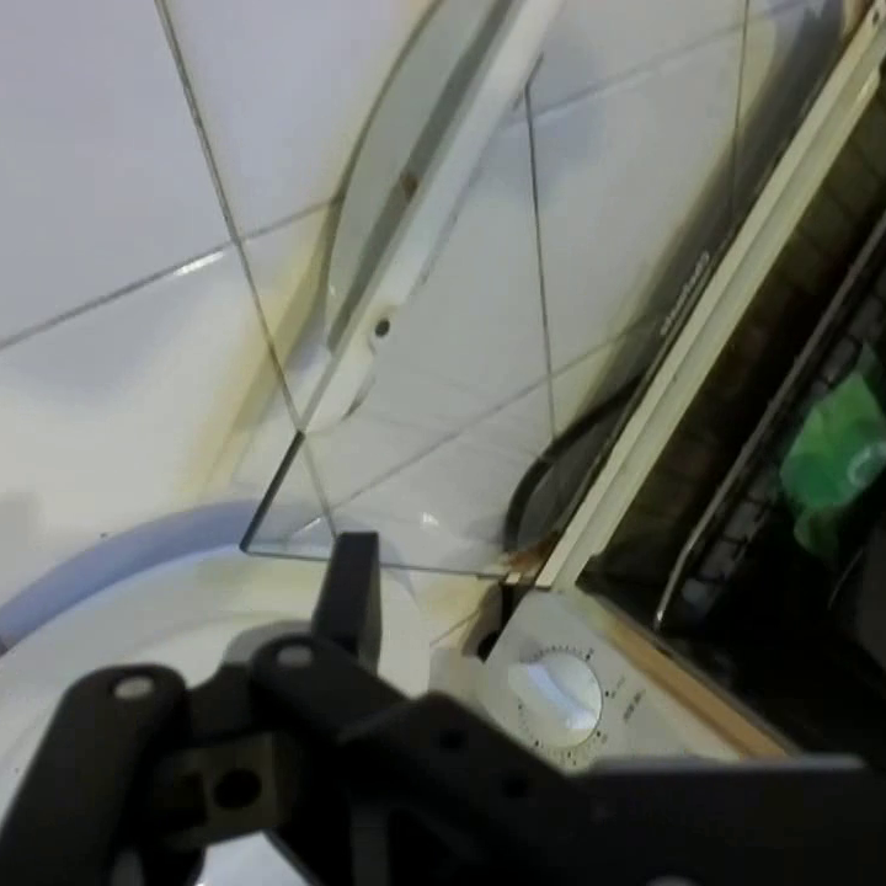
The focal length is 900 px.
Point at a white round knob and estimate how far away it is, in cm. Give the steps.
Pixel: (555, 687)
Edges: (541, 654), (578, 743)
Size in the image = √((578 − 541)² + (743 − 654)²) = 96 px
Actual size ≈ 3.9 cm
Depth = focal length × actual size / size in the image = 900 × 3.9 / 96 = 36.6 cm
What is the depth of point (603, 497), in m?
0.400
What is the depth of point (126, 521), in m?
0.282
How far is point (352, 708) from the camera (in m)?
0.102
